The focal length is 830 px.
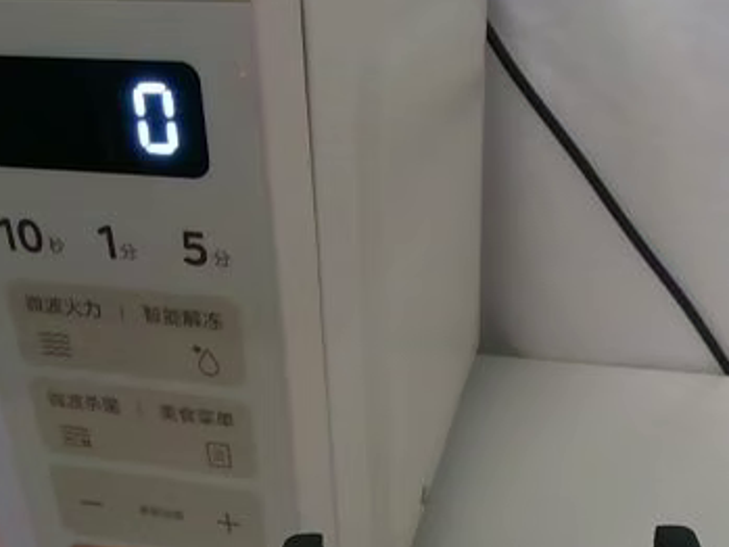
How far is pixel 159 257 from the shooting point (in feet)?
0.616

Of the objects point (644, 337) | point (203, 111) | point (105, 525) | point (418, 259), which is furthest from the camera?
point (644, 337)

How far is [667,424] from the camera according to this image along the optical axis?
17.31 inches

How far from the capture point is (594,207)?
1.514ft

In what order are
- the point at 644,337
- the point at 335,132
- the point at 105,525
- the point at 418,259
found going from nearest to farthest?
the point at 335,132 < the point at 105,525 < the point at 418,259 < the point at 644,337

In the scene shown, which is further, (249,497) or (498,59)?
(498,59)

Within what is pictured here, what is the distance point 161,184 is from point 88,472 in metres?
0.086

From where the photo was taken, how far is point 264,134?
0.554 ft

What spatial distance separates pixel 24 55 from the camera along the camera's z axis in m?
0.177

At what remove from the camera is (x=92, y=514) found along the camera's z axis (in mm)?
227

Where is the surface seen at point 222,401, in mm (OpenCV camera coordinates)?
(-33, 31, 199)

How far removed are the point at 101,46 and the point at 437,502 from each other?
28.6 centimetres

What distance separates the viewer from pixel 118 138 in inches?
7.04

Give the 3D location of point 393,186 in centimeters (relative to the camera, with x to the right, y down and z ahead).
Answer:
(1.0, -2.7, 26.3)

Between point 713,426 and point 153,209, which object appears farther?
point 713,426

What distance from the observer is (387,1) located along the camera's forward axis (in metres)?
0.237

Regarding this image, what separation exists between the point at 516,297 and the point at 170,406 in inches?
12.88

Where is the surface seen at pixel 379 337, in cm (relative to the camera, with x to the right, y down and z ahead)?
(0.5, 2.0, 26.0)

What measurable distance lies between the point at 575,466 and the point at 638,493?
35 mm

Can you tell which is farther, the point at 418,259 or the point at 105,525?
the point at 418,259

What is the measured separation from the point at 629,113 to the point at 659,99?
17mm

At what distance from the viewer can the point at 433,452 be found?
38.4 centimetres
